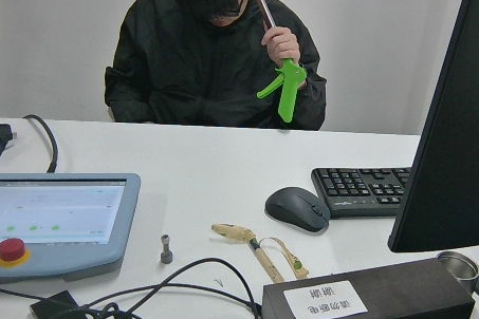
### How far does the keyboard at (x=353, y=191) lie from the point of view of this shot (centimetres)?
83 centimetres

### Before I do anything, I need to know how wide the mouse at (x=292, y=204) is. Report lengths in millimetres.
61 millimetres

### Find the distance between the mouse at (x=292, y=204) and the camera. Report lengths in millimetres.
761 millimetres

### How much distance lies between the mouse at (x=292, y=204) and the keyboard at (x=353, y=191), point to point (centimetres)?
13 centimetres

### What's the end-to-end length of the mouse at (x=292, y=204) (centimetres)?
10 centimetres

